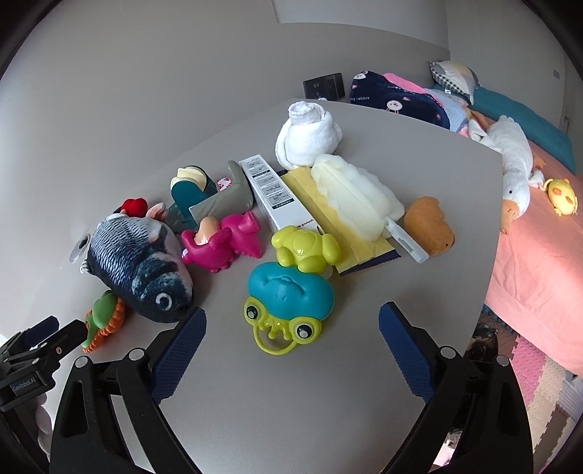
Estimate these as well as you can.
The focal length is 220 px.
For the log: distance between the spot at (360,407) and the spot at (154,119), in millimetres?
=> Approximately 476 mm
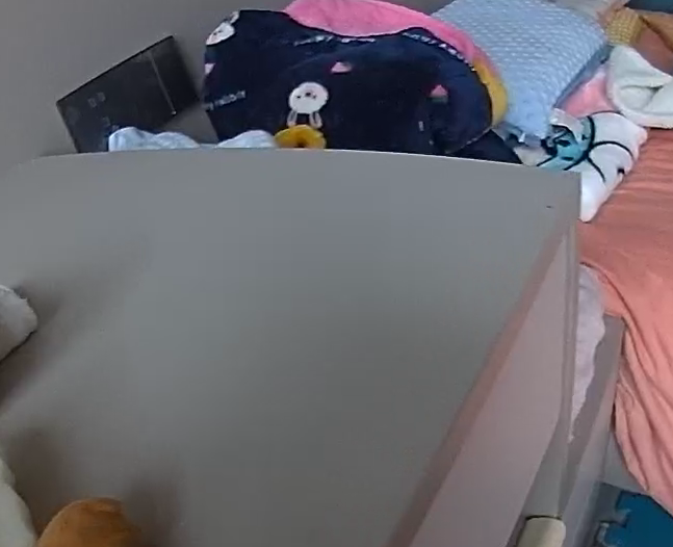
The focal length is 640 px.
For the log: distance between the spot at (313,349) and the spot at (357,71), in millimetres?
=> Approximately 391 mm
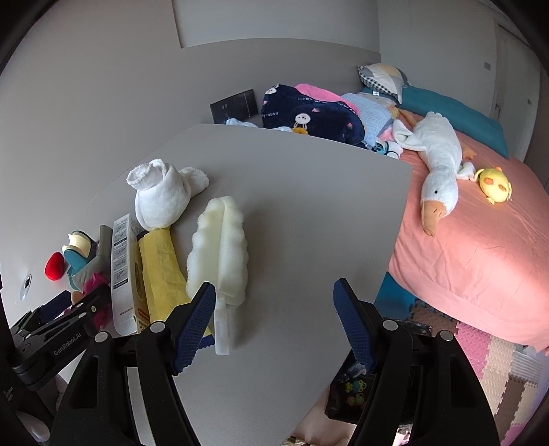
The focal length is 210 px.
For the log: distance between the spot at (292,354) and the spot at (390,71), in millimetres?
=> Approximately 1980 mm
